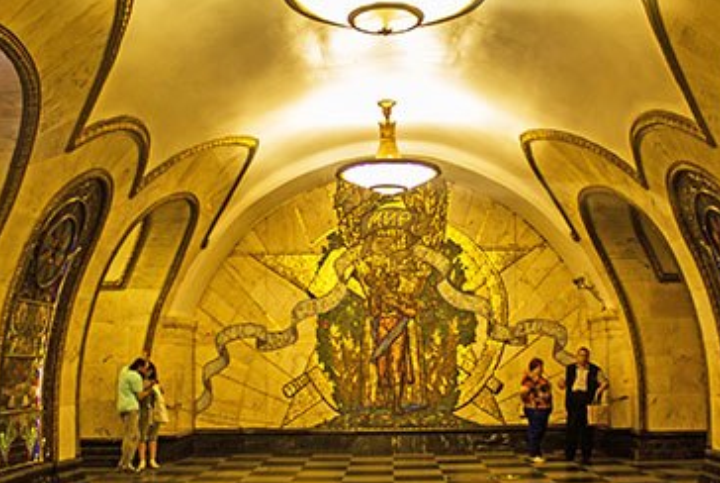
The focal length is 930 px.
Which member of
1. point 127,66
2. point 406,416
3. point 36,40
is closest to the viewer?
point 36,40

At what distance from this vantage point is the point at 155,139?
8497 mm

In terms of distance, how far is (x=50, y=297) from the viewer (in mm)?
8473

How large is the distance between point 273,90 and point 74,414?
3680 millimetres

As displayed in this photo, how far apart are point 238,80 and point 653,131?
3604 mm

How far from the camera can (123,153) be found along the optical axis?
8.17 m

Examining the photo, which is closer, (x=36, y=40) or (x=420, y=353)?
(x=36, y=40)

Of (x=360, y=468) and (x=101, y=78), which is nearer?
(x=101, y=78)

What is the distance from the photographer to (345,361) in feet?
43.6

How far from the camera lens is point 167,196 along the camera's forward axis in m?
9.86

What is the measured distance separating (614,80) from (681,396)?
532 centimetres

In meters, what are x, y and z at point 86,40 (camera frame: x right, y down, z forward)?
(-1.79, -1.31, 6.23)

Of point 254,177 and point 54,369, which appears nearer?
point 54,369

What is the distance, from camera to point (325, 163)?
1260cm

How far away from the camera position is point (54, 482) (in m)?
8.28

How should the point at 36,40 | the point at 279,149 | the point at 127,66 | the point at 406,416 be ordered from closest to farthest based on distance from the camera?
the point at 36,40 < the point at 127,66 < the point at 279,149 < the point at 406,416

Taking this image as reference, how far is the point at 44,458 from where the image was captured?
8.25 metres

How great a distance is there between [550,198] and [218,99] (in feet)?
15.4

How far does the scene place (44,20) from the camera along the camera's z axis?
5.80 m

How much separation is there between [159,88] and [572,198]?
518 centimetres

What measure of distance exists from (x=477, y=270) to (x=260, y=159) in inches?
156

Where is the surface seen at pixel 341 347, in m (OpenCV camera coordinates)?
(-0.27, 1.52, 13.31)

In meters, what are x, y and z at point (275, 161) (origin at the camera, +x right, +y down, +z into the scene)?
(-1.03, -0.98, 11.52)
